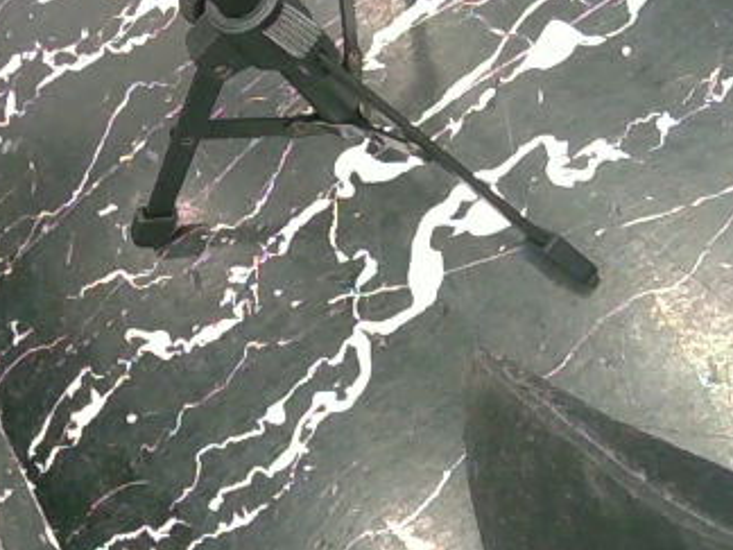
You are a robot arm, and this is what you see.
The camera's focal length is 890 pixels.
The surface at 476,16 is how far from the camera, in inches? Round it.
13

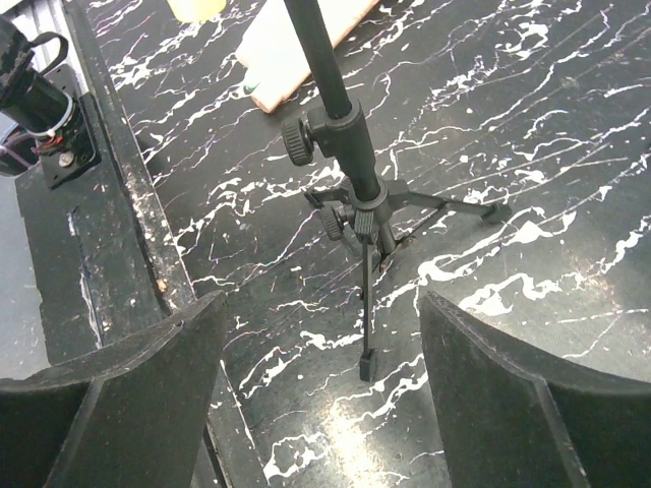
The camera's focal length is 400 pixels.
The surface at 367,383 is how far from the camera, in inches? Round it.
11

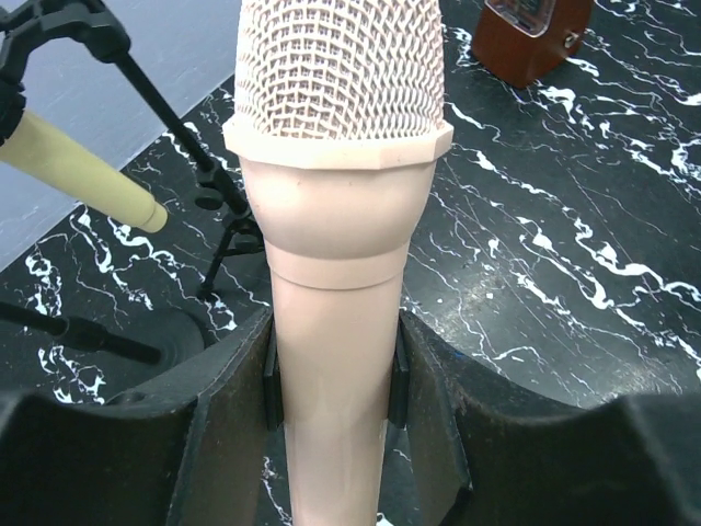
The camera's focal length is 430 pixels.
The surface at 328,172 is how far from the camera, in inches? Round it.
3

